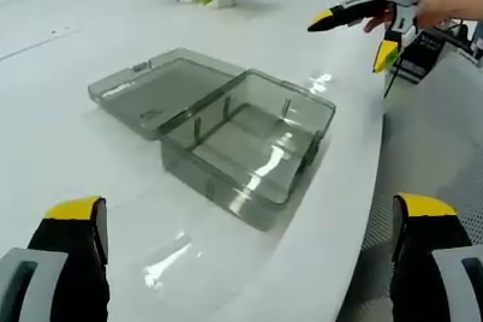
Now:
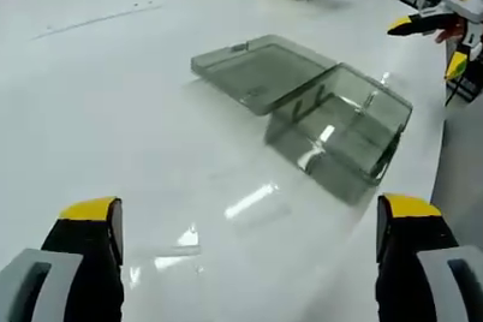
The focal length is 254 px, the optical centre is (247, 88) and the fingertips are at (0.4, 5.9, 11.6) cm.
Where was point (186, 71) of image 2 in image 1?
[88, 99]
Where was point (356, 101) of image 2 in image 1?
[273, 109]
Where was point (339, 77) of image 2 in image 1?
[249, 85]
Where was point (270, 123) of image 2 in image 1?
[163, 148]
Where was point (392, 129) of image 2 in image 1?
[310, 136]
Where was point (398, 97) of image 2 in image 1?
[318, 99]
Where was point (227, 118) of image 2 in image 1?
[125, 146]
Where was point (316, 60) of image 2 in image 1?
[224, 70]
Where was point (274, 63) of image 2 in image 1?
[181, 79]
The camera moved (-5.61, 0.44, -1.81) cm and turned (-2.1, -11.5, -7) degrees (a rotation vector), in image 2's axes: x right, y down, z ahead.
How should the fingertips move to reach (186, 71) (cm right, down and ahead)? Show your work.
Match in image 1: (88, 99)
Lens distortion: too large to triangulate
Depth ~ 32.1 cm
Right of the camera = (x - centre x) * depth / focal length = (186 - 247) * 32.1 / 254 = -7.7 cm
Down from the camera = (y - centre y) * depth / focal length = (71 - 88) * 32.1 / 254 = -2.1 cm
Offset = (right, down, depth) - fingertips = (-7.7, -2.1, 32.1) - (0.4, 5.9, 11.6) = (-8.1, -8.0, 20.5) cm
Between the fingers? no
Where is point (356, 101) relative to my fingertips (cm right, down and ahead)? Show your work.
Match in image 1: (273, 109)
Lens distortion: too large to triangulate
Depth ~ 32.1 cm
Right of the camera ~ 14.7 cm
Down from the camera ~ 1.7 cm
Offset = (right, down, depth) - fingertips = (14.7, 1.7, 32.1) - (0.4, 5.9, 11.6) = (14.3, -4.2, 20.5) cm
Between the fingers? no
